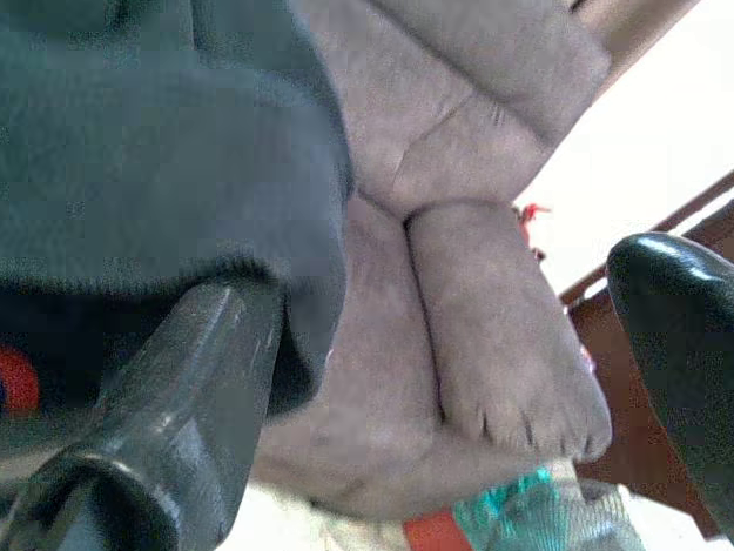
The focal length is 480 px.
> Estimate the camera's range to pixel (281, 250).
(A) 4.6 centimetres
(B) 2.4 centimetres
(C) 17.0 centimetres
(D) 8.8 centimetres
(D)
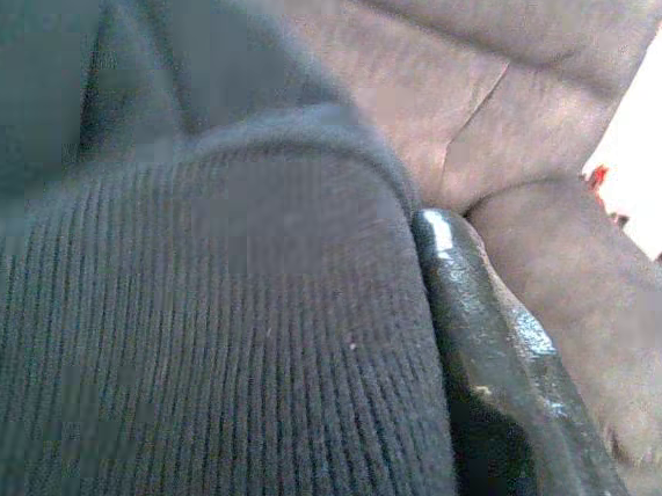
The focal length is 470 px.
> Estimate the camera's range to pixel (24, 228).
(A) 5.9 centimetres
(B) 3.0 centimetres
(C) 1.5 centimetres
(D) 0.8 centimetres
(A)
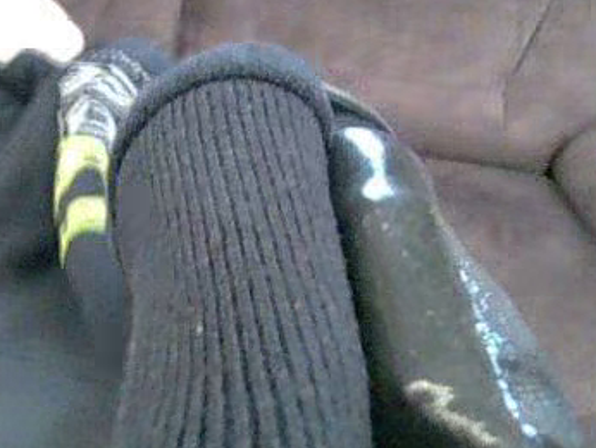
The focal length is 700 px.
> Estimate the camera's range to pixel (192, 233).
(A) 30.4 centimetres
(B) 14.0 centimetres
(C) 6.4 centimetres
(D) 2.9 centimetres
(C)
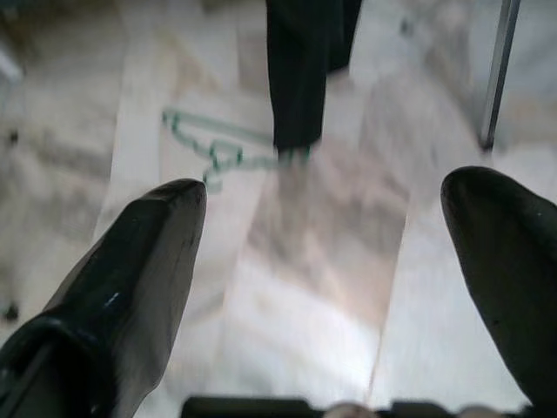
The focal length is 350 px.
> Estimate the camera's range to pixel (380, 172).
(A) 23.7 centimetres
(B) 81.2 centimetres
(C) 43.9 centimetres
(B)
